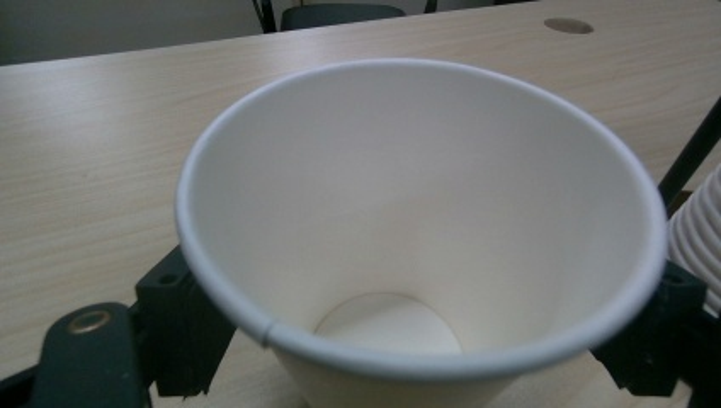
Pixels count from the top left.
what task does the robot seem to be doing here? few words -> Handling a white paper cup
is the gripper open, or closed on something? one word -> Closed
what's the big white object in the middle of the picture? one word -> Cup
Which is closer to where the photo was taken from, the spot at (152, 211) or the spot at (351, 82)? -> the spot at (351, 82)
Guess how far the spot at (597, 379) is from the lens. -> 0.124 meters
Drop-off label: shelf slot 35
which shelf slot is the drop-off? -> The drop-off is shelf slot 35.
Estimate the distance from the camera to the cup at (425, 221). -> 0.105 meters
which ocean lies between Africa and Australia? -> The Indian Ocean lies between Africa and Australia.
